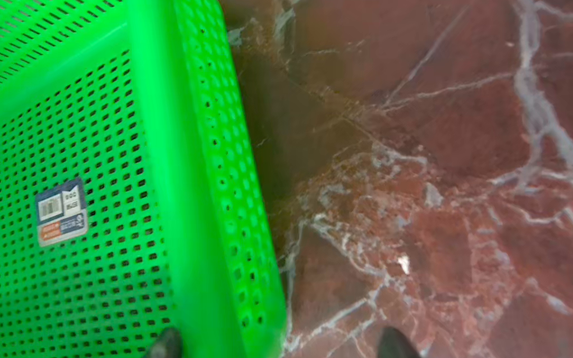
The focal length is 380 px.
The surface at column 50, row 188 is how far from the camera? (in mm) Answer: 244 millimeters
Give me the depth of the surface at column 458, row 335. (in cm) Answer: 15.8 centimeters
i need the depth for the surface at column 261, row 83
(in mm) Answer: 193 millimeters
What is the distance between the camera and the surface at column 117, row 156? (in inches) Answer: 8.7 inches
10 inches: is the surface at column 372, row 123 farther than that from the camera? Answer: Nope
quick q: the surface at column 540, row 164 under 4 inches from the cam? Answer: Nope
